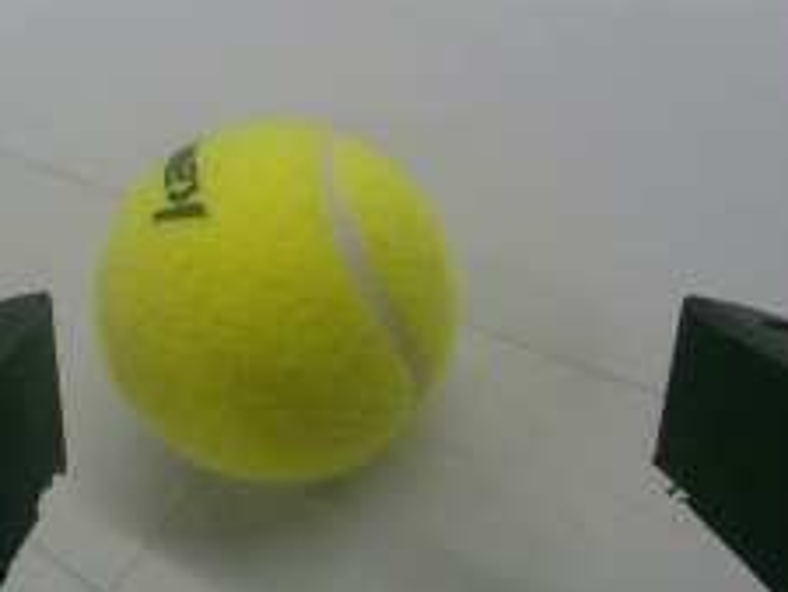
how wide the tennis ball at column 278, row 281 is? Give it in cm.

6.1 centimeters

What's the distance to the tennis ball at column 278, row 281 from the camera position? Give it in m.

0.115 meters

